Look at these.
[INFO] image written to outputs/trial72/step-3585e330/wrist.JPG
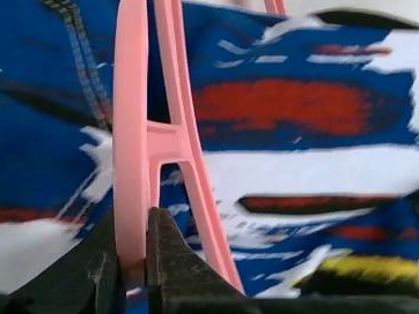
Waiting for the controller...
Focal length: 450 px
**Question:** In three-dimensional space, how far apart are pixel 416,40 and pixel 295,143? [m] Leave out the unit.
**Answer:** 0.095

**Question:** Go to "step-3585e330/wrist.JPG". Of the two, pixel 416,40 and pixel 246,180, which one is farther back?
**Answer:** pixel 416,40

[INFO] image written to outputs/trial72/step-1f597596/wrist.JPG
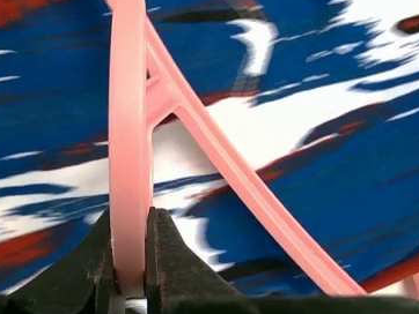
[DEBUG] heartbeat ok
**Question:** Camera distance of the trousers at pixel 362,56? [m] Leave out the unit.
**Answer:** 0.244

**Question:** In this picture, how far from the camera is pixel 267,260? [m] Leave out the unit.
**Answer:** 0.235

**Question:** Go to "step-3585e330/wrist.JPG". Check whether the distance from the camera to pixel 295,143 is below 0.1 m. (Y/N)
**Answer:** N

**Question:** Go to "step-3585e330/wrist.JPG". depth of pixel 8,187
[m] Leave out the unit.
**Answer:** 0.198

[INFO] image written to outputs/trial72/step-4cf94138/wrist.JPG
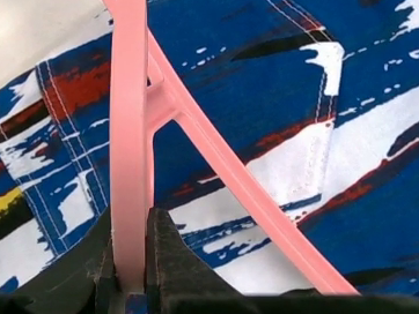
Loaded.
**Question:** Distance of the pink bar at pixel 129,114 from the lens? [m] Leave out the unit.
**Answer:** 0.102

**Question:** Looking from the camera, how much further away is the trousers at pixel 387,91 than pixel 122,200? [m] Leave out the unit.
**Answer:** 0.170

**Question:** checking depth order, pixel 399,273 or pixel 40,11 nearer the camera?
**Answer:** pixel 399,273

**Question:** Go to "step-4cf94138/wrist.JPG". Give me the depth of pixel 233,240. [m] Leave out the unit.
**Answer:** 0.242

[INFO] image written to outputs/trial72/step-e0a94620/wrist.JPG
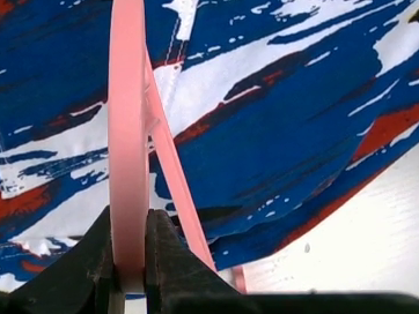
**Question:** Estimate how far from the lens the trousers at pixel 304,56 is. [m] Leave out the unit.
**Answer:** 0.272

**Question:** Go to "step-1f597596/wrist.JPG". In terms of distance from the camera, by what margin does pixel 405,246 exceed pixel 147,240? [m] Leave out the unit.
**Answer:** 0.141

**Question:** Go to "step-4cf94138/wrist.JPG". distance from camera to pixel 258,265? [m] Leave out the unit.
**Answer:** 0.243

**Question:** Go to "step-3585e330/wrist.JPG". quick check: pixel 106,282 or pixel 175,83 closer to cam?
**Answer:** pixel 106,282

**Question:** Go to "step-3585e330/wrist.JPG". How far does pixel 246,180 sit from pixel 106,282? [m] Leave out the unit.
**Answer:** 0.150

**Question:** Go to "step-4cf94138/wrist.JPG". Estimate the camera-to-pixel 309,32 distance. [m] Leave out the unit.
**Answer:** 0.277

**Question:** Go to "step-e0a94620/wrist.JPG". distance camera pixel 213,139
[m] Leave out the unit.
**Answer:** 0.271

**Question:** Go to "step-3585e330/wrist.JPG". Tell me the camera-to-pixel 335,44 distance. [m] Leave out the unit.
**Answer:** 0.253

